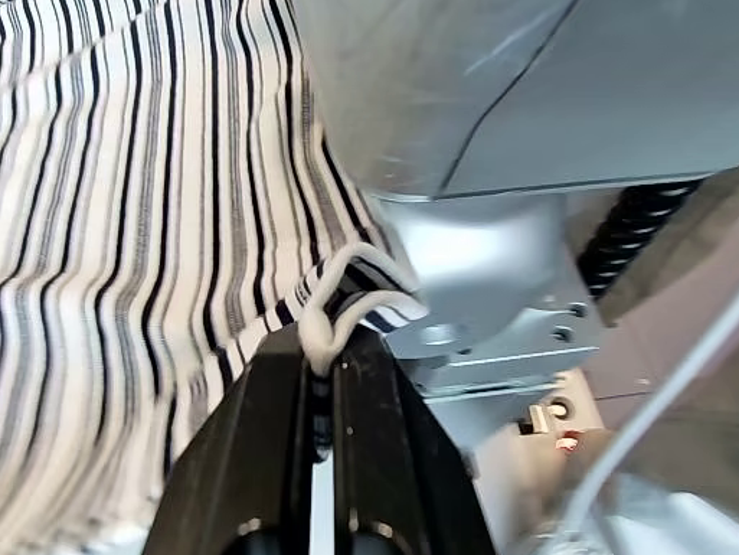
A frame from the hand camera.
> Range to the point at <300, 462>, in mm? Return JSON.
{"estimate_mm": 58}
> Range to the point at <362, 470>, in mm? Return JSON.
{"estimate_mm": 56}
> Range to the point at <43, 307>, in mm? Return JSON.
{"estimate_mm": 146}
